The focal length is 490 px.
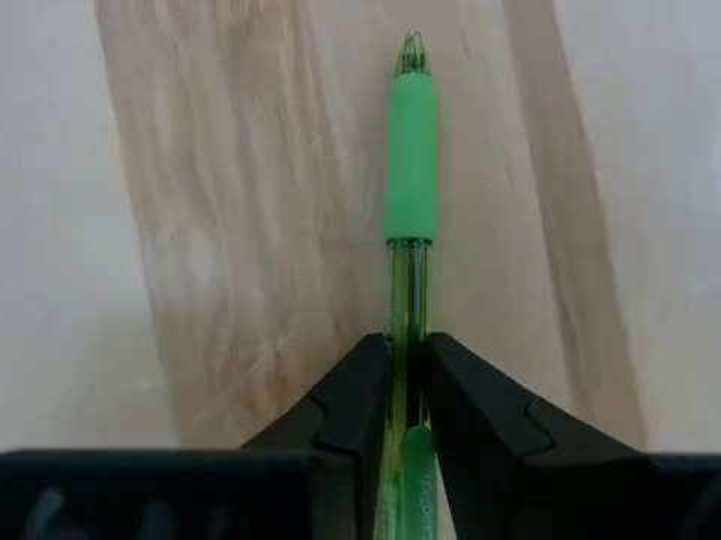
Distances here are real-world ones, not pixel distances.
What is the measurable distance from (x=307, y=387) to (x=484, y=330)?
36 mm

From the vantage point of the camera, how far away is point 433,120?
8.9 centimetres

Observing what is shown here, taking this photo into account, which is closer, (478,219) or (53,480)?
(53,480)

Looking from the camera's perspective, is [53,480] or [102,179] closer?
[53,480]

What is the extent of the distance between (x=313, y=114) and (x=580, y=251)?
0.056 m

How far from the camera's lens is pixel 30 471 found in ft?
0.113

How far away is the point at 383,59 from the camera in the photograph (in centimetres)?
8.9

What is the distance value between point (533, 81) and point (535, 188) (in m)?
0.020

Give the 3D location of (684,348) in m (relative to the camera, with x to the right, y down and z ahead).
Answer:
(0.062, 0.015, 0.092)

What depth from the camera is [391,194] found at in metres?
0.089

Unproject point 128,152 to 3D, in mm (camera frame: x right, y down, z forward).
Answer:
(-43, -22, 90)

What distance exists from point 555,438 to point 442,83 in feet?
0.209

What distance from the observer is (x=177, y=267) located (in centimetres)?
9.2

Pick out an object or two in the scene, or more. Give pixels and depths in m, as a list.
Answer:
- green pen [409,180]: 0.088 m

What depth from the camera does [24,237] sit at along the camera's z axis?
9.1 cm

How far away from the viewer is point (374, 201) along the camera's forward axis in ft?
0.302

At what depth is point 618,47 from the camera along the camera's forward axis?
9.0 cm
